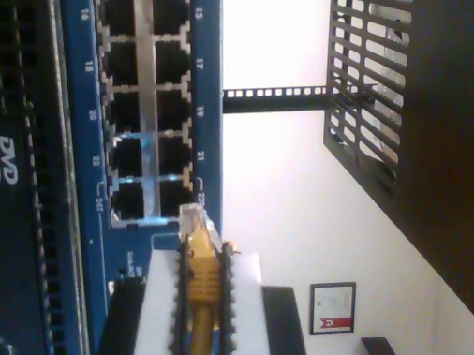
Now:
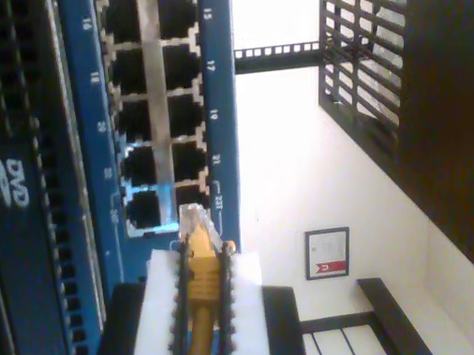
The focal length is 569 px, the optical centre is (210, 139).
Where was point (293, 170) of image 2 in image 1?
[301, 219]
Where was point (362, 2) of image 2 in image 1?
[369, 42]
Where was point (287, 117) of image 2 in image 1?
[297, 165]
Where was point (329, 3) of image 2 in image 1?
[338, 44]
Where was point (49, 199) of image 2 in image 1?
[36, 179]
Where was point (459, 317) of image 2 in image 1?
out of view
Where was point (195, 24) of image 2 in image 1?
[186, 22]
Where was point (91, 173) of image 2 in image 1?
[80, 160]
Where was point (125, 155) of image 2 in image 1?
[114, 145]
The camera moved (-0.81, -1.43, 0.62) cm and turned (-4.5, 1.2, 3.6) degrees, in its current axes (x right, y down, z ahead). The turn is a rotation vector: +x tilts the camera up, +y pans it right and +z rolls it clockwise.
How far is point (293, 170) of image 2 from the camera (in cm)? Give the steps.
In image 1: (301, 219)
Lens distortion: small
Corrected for the turn = (301, 219) rotated by (4.5, -1.2, -3.6) degrees = (292, 168)
Parallax in y = 168 - 170 = -2 px, too small to triangulate
Estimated depth ≈ 444.2 cm
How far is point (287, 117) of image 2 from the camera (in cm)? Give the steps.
In image 1: (297, 165)
Lens distortion: small
Corrected for the turn = (297, 165) rotated by (4.5, -1.2, -3.6) degrees = (285, 115)
Parallax in x = 285 - 287 = -2 px, too small to triangulate
Estimated depth ≈ 416.2 cm
